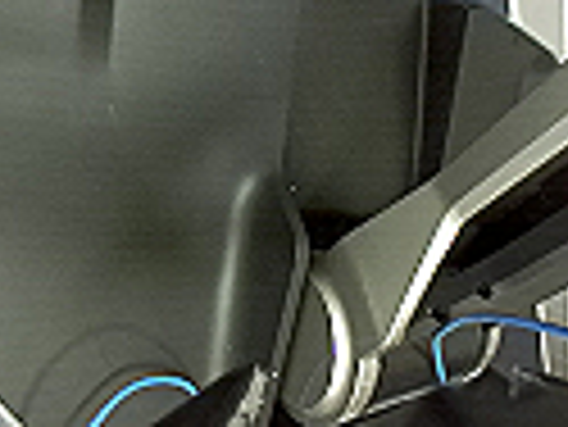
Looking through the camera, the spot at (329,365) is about 26 cm away.
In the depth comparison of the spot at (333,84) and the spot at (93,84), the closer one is the spot at (93,84).
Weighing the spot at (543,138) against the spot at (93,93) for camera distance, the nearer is the spot at (543,138).
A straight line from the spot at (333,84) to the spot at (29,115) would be 23 cm long.
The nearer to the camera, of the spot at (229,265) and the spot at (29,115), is the spot at (29,115).
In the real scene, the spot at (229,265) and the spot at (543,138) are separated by 20 cm, point to point.
